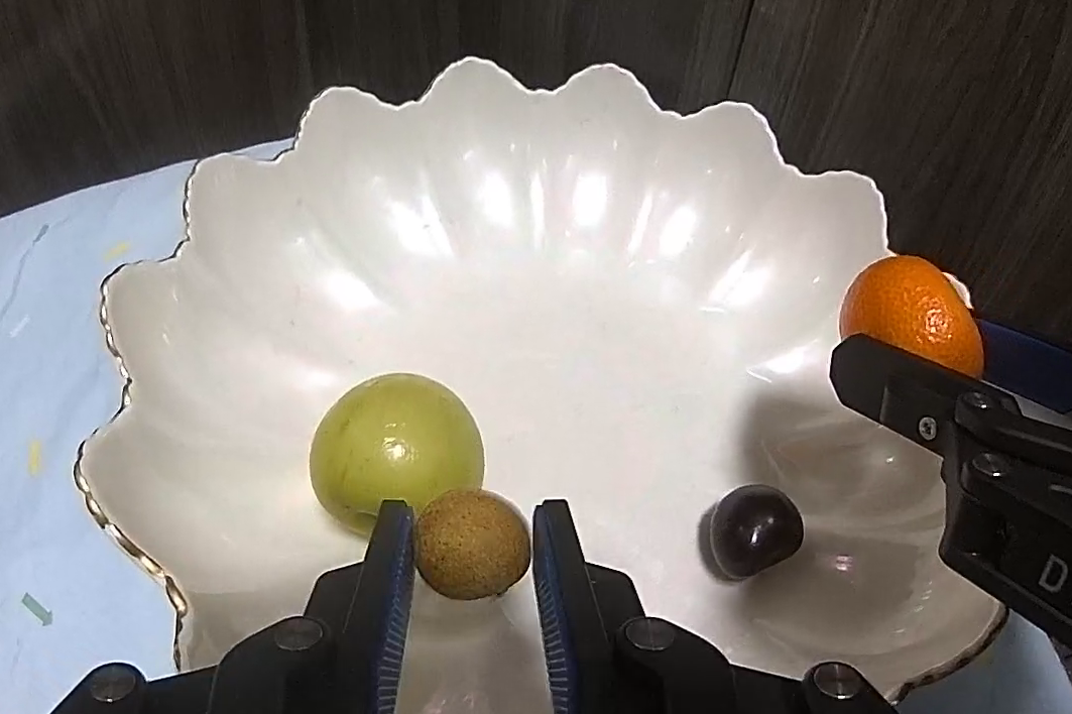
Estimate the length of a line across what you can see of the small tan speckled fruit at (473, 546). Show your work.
Physical size ≈ 2.0 cm
Opposite edges: (473, 489), (473, 600)
Size in the image = 600 − 489 = 111 px
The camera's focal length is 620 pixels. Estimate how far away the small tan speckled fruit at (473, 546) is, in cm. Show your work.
Distance from the camera = focal length × physical size ÷ size in the image = 620 × 2.0 ÷ 111 = 11.2 cm
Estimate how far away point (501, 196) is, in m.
0.260
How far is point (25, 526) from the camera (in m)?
0.177
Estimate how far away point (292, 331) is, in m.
0.218
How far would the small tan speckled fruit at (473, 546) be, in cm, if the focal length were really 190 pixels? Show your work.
Distance from the camera = focal length × physical size ÷ size in the image = 190 × 2.0 ÷ 111 = 3.4 cm
